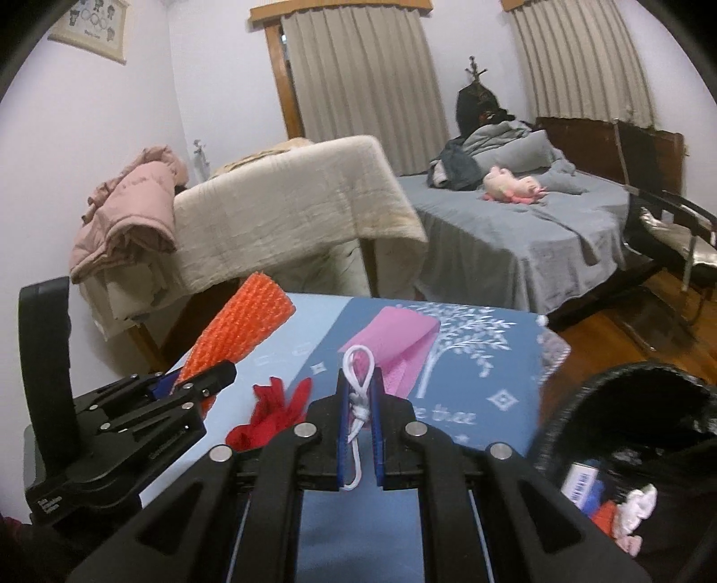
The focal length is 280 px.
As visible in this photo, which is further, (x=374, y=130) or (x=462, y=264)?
(x=374, y=130)

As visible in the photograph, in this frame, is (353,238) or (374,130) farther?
(374,130)

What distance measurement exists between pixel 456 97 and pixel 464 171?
1.750 metres

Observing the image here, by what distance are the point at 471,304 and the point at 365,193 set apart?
61.1 cm

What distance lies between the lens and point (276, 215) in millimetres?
650

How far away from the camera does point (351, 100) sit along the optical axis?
2.074 meters

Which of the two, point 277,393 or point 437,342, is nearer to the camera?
point 277,393

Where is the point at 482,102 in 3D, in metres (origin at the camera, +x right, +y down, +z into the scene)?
(1.310, -2.147, 2.103)

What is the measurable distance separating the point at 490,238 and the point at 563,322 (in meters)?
0.551

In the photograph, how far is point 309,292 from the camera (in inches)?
66.93

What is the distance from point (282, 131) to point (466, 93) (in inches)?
78.78

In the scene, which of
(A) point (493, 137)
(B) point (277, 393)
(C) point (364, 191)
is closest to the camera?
(B) point (277, 393)

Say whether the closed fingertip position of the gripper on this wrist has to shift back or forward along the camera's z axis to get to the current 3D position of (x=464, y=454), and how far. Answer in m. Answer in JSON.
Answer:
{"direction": "back", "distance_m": 0.060}

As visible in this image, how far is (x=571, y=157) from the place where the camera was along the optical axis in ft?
5.969

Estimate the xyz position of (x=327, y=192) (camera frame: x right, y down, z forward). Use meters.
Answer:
(-0.079, -0.286, 0.651)

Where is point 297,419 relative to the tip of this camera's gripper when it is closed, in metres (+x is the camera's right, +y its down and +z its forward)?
(-0.074, 0.098, 0.173)

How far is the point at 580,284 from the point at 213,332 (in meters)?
1.143

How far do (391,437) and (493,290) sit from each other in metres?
0.873

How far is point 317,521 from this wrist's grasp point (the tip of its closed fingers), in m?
0.178

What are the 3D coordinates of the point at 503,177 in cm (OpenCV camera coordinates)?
(66.0, -58.5, 103.5)

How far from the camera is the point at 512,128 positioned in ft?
3.950

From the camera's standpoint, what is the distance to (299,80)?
1.870 meters

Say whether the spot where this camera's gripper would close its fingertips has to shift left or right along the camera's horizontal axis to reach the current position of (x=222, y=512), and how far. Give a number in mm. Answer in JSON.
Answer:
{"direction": "left", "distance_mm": 35}

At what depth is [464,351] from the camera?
34.7 cm

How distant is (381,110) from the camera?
218.7 centimetres

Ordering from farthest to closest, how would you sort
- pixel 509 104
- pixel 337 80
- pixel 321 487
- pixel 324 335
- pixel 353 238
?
pixel 509 104
pixel 337 80
pixel 353 238
pixel 324 335
pixel 321 487

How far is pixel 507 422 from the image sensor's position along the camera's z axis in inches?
9.41
